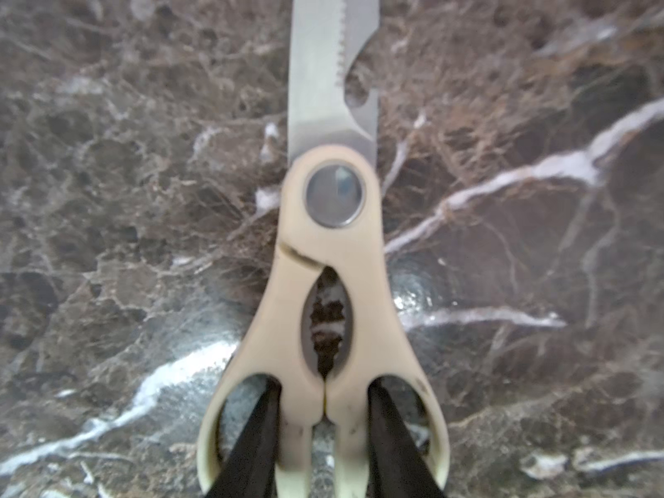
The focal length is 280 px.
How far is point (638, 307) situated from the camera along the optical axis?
9.7 centimetres

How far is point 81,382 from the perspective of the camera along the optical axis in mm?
88

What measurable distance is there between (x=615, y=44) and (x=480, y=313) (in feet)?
0.249

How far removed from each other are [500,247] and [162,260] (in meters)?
0.103

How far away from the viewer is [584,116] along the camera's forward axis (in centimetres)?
8.1

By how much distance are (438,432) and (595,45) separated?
109 mm

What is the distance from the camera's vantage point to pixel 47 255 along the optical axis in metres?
0.078

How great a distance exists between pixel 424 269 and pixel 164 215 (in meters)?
0.079

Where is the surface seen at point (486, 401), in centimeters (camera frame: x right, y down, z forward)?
(5.4, 5.0, 10.2)

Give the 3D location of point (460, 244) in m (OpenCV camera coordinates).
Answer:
(0.039, -0.001, 0.087)

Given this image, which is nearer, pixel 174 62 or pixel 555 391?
pixel 174 62

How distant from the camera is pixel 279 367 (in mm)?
77

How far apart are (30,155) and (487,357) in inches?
5.89

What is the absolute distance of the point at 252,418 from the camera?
0.253 feet

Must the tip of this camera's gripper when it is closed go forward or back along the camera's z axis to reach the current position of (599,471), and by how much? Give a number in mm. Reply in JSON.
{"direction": "forward", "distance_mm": 17}

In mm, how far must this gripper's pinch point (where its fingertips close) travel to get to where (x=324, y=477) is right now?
30

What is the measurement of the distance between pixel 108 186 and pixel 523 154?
118 millimetres

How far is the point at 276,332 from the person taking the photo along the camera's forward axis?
7.5cm

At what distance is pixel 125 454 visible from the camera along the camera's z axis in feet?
0.316

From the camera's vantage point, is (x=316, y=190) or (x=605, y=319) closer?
(x=316, y=190)

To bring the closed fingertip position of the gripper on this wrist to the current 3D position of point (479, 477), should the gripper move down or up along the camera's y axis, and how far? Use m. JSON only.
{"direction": "down", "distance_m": 0.030}

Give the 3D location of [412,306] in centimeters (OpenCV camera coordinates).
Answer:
(2.5, 1.7, 9.1)

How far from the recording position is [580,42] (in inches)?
3.03

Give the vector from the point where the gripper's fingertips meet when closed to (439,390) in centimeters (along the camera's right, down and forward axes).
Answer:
(4.2, -0.5, 0.4)

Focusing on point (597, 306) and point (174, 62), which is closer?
point (174, 62)
